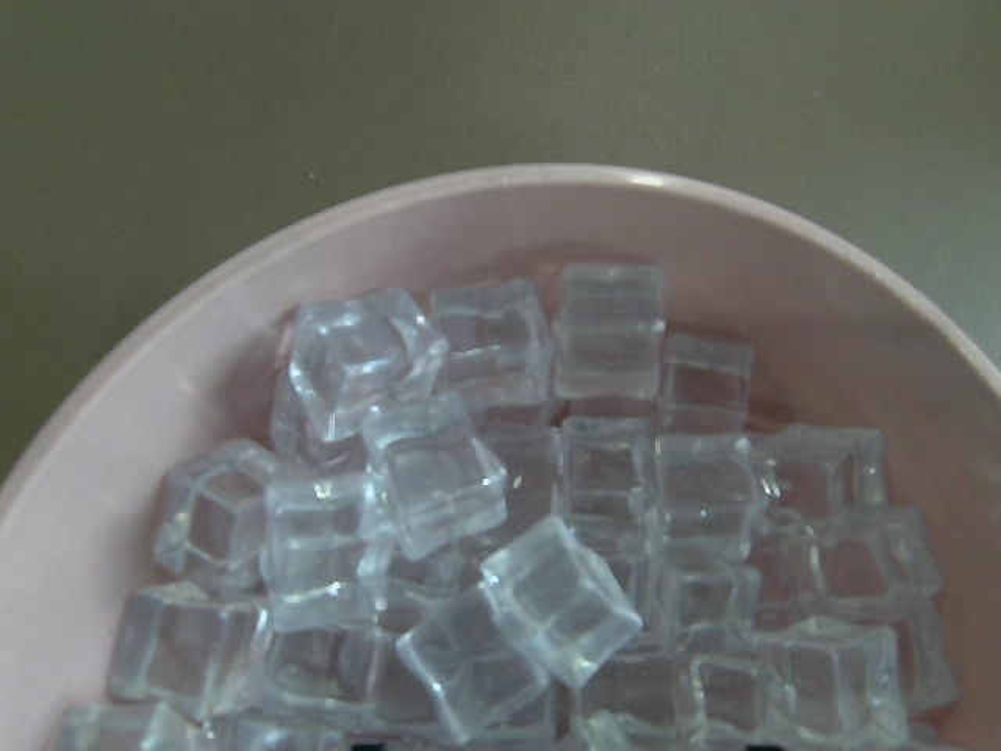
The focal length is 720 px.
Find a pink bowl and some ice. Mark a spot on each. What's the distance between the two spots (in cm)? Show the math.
Pink bowl: pixel (856, 351), depth ~ 14.7 cm
Ice: pixel (190, 650), depth ~ 14.1 cm
Offset in the image plane ~ 14.5 cm
Depth offset = 14.7 - 14.1 = 0.6 cm
Straight-line distance = sqrt(offset in the image plane**2 + depth offset**2) = sqrt(14.5**2 + 0.6**2) = 14.5 cm
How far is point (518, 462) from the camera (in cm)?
16.0
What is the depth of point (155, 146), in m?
0.21
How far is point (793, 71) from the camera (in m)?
0.24
